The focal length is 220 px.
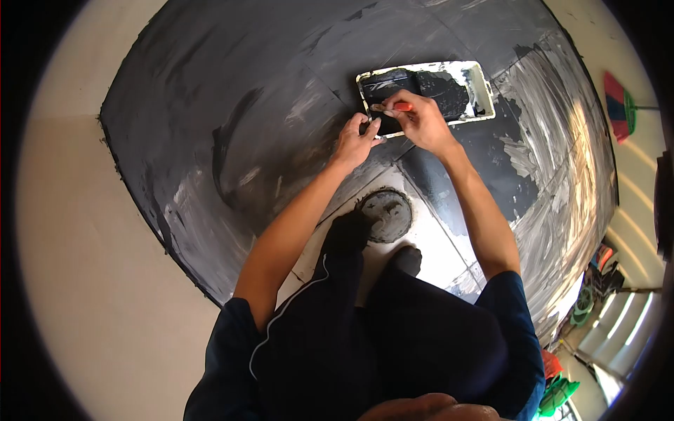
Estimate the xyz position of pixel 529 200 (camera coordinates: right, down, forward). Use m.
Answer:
(0.597, -0.020, 0.505)

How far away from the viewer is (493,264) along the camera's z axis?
0.282 m

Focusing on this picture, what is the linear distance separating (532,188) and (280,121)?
780 millimetres

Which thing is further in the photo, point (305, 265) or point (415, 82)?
point (305, 265)

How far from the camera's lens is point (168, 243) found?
1.925 ft

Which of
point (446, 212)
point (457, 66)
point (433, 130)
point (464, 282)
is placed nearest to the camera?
point (433, 130)

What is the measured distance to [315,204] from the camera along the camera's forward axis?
0.347m

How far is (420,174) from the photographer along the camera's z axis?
20.02 inches

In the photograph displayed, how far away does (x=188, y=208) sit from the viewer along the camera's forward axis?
0.548 metres

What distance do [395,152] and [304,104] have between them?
250 millimetres

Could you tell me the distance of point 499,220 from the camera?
28.0 centimetres

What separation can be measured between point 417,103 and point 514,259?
296 mm

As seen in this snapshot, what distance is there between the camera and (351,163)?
1.258 ft

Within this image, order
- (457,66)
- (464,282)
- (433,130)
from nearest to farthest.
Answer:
(433,130) → (457,66) → (464,282)

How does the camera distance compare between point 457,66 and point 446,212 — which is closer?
point 457,66

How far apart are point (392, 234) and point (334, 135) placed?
283mm

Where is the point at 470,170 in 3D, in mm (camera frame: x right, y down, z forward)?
(202, -58, 301)

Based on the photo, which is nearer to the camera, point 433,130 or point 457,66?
point 433,130

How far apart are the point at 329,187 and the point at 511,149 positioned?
1.774ft

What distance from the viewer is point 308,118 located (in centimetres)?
47.8

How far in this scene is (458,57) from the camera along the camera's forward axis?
419 mm

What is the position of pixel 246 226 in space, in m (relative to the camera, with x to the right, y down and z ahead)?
(-0.273, 0.055, 0.555)

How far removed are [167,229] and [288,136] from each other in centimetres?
56.5
